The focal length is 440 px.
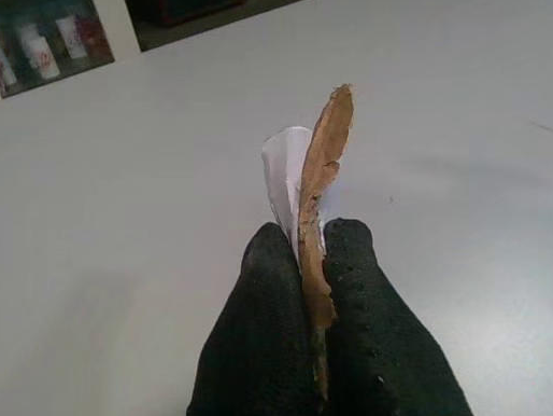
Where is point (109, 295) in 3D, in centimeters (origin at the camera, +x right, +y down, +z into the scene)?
(-8.7, 4.5, 22.2)

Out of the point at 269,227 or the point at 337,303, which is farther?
the point at 269,227

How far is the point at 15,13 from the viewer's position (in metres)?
0.849

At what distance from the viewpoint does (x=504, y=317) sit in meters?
0.182

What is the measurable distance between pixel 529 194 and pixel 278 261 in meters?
0.216

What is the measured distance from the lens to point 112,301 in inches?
8.60

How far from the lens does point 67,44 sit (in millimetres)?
919

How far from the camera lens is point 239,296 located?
70 millimetres

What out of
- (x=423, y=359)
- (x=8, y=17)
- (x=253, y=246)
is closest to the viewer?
(x=423, y=359)

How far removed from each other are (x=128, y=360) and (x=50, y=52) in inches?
36.11

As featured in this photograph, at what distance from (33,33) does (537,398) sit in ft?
3.369

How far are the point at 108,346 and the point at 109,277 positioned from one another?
0.047 m

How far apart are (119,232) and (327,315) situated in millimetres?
222

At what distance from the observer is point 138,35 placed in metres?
0.993

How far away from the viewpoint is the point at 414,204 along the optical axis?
245 mm

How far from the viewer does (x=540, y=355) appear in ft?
0.548

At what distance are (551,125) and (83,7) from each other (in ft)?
2.987

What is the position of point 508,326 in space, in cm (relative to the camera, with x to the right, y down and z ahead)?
(9.5, 4.8, 17.9)

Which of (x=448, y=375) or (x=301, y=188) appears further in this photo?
(x=301, y=188)

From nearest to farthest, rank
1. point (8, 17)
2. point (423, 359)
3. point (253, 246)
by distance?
point (423, 359)
point (253, 246)
point (8, 17)

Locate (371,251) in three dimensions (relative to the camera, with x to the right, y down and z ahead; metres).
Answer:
(0.017, 0.008, 0.079)

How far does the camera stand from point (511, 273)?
200mm
